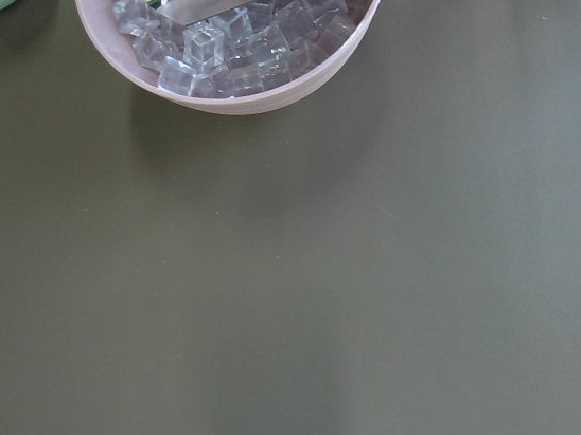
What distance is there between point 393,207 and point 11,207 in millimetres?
291

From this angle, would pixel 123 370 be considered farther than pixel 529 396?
Yes

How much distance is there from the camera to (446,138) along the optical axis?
0.35 m

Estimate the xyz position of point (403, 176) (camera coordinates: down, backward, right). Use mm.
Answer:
(-30, -349, 81)

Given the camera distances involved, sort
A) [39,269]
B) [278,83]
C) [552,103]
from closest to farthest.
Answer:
[278,83] → [552,103] → [39,269]

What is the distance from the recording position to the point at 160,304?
1.171 ft

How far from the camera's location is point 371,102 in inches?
14.15

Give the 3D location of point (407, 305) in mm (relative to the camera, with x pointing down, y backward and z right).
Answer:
(60, -336, 80)

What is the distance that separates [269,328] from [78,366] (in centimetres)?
14.2

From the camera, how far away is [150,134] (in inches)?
14.84

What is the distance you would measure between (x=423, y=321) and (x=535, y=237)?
9.6 cm

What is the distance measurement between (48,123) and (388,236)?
278mm

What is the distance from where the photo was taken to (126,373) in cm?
35.3

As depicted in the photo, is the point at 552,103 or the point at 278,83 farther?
the point at 552,103

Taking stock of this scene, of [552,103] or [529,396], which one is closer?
[529,396]

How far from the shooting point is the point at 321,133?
36.1cm

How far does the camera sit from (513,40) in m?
0.35

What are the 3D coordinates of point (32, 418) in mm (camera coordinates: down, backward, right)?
(145, -357, -185)

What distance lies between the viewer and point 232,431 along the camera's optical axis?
1.111ft

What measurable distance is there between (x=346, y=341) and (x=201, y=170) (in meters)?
0.16

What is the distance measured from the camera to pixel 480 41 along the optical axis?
35.5 cm

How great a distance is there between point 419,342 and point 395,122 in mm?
156

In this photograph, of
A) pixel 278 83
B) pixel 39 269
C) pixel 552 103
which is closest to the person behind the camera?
pixel 278 83
